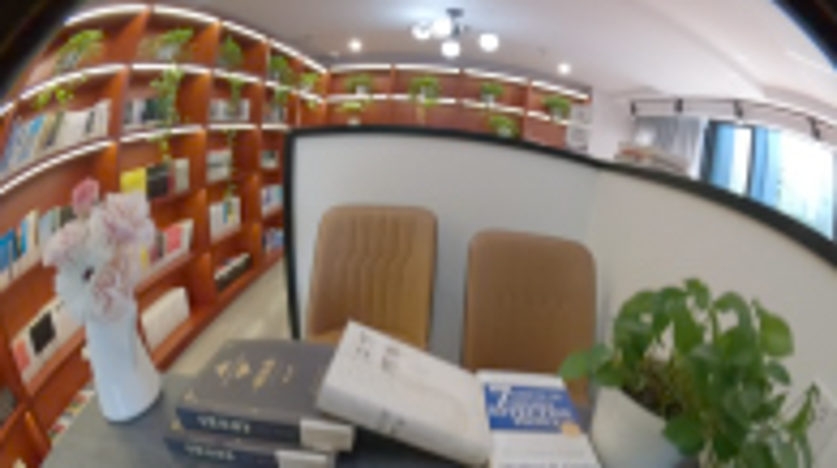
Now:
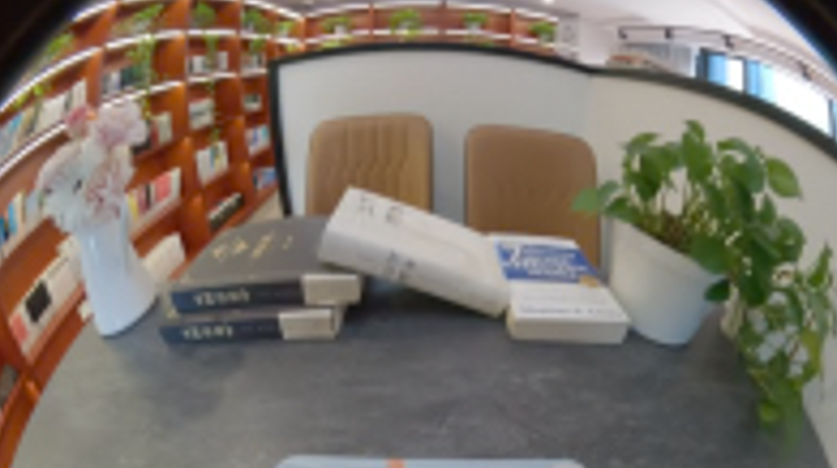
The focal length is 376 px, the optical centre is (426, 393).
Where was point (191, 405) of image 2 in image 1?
out of view
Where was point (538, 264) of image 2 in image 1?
[524, 410]
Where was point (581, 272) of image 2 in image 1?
[564, 418]
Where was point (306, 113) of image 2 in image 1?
[319, 195]
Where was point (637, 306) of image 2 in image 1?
[613, 454]
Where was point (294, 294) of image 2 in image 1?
[291, 434]
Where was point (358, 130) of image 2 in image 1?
[367, 221]
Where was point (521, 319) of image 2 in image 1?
out of view
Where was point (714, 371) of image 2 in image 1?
out of view
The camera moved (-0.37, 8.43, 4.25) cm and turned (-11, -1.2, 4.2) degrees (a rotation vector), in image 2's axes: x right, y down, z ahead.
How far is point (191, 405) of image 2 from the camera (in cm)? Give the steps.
In image 1: out of view, so can't triangulate
Depth by eye ≈ 32.8 cm
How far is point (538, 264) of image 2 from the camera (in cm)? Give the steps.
In image 1: (524, 410)
Lens distortion: too large to triangulate
Depth by eye ≈ 45.5 cm
